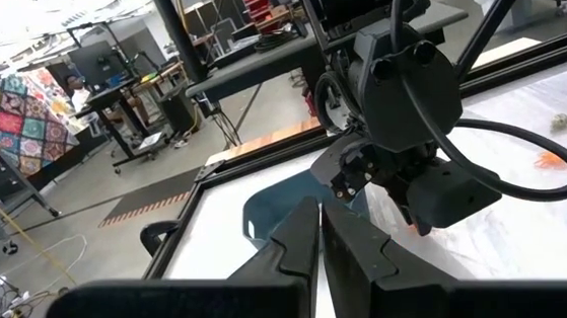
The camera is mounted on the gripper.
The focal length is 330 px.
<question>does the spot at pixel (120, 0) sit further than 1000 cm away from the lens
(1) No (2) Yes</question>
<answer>1</answer>
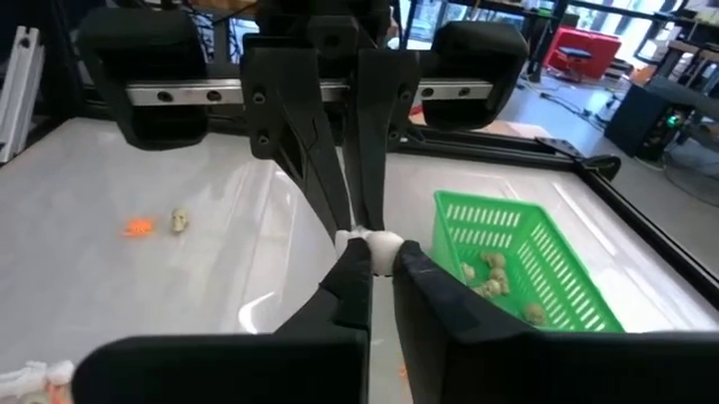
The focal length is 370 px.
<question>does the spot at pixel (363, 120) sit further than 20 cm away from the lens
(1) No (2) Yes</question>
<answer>1</answer>
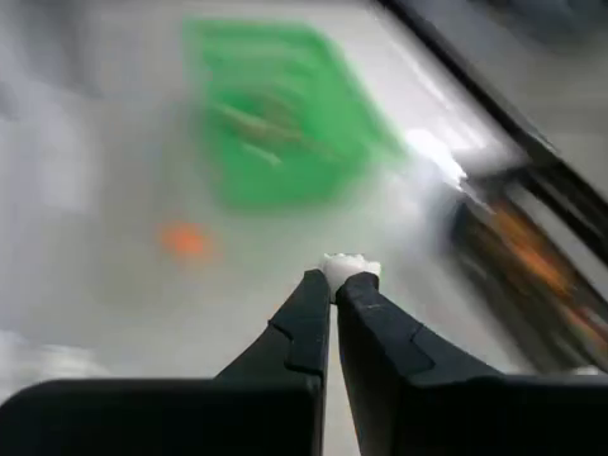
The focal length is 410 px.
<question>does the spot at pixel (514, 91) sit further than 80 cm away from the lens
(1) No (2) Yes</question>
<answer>2</answer>
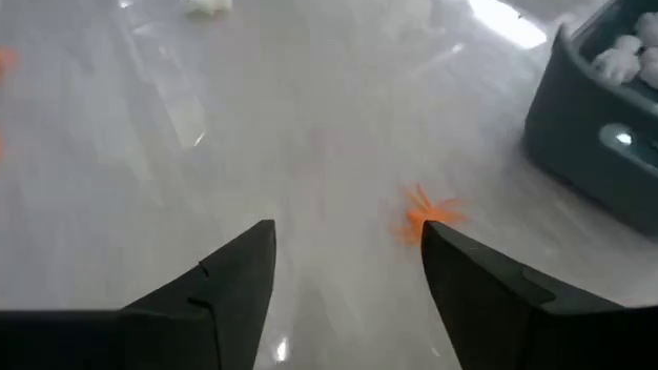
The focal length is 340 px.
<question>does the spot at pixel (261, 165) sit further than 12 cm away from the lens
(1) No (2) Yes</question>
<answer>2</answer>
